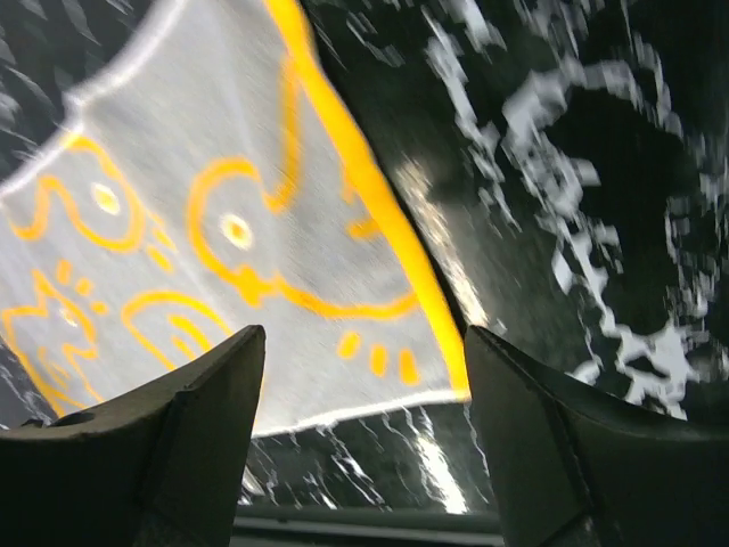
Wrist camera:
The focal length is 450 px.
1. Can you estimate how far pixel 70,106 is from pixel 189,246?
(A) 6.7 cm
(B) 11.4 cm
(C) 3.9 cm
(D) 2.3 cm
(B) 11.4 cm
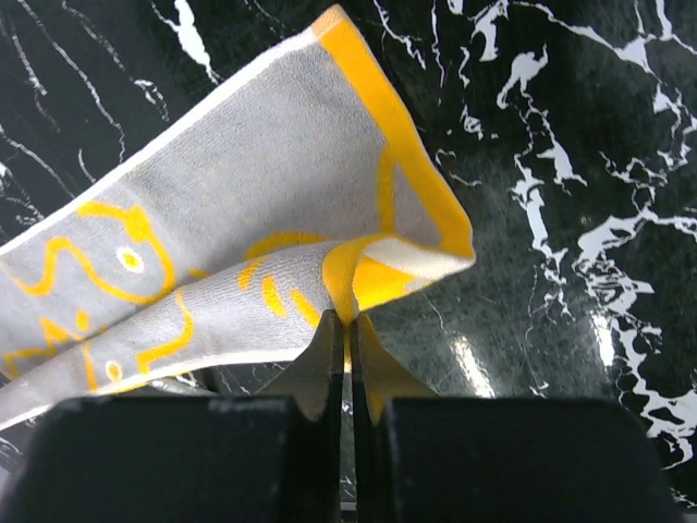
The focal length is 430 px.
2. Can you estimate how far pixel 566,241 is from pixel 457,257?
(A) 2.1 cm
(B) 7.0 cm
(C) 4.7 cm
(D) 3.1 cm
(C) 4.7 cm
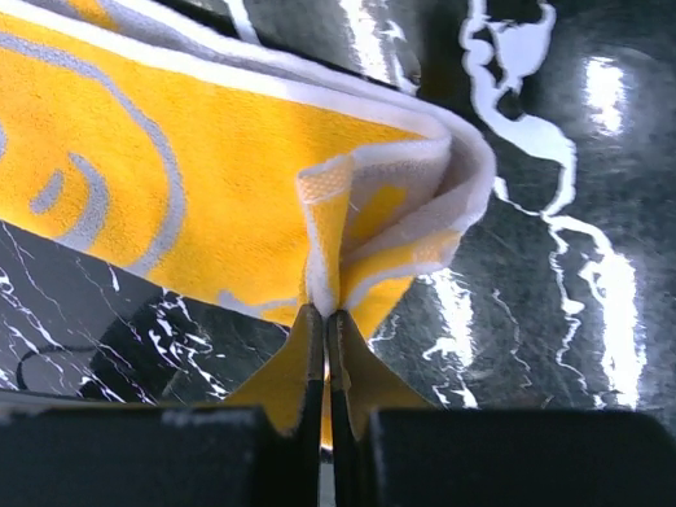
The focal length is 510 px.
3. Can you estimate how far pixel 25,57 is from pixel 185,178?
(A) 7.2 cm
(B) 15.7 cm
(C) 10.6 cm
(A) 7.2 cm
